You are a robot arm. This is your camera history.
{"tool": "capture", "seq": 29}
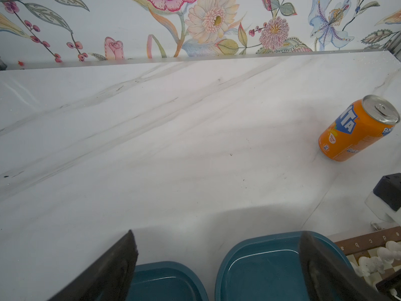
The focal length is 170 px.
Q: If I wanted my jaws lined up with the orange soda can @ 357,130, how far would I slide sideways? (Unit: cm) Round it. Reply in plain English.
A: For the orange soda can @ 357,130: 23 centimeters right.
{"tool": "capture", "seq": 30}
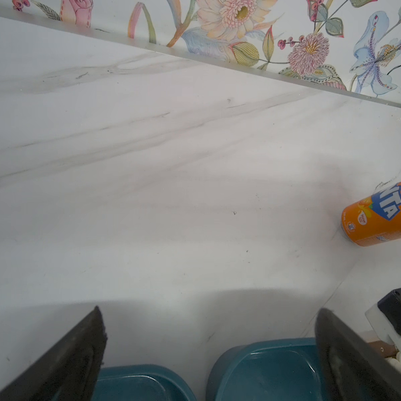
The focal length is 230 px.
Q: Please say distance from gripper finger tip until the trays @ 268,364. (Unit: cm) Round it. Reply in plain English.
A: That's about 22 centimeters.
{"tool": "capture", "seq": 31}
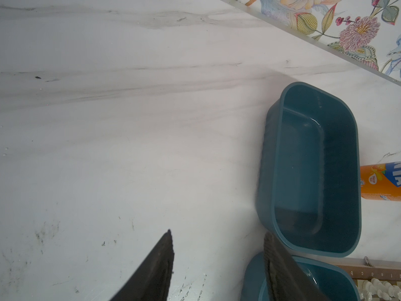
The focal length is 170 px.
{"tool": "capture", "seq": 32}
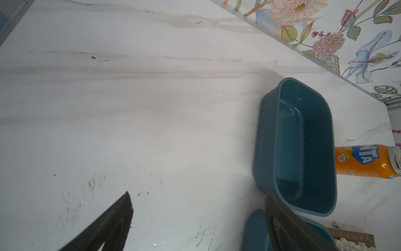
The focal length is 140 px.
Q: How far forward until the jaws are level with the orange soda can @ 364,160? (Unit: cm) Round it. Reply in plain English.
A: Approx. 17 centimeters.
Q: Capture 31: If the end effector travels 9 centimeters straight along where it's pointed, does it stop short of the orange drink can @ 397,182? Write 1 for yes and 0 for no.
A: 1
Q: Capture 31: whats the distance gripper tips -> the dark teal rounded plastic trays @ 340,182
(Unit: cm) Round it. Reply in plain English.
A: Around 31 centimeters, I'd say.
